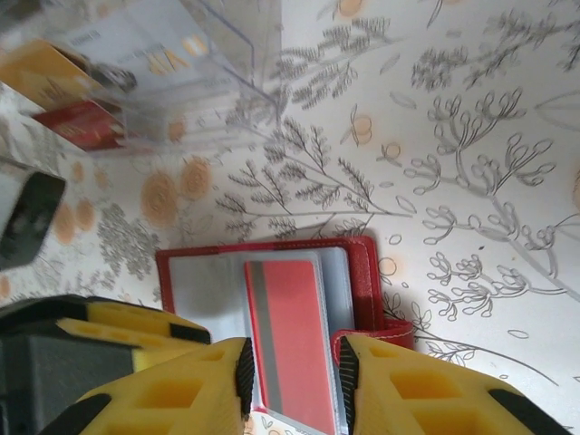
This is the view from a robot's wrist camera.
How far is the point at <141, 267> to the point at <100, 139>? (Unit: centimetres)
approximately 10.1 centimetres
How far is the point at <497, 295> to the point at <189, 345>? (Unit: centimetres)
approximately 12.9 centimetres
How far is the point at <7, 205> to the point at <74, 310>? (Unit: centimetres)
approximately 6.2 centimetres
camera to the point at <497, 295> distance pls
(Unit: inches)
approximately 5.7 inches
